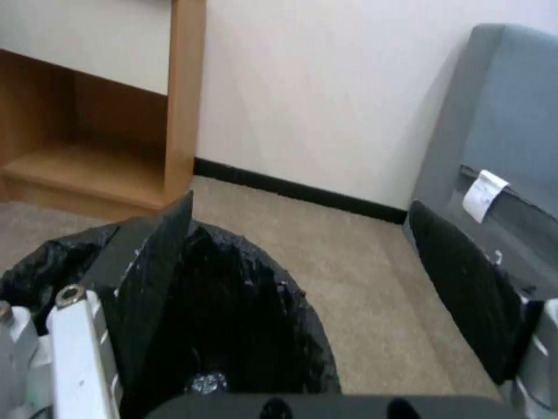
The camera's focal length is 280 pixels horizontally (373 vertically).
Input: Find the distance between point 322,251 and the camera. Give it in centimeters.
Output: 85.3 centimeters
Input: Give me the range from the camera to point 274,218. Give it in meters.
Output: 0.924 meters
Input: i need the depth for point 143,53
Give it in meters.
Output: 0.583 meters
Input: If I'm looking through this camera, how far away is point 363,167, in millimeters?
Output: 1057 millimeters
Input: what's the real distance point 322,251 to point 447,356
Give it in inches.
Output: 14.4 inches
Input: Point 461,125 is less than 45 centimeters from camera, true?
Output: No
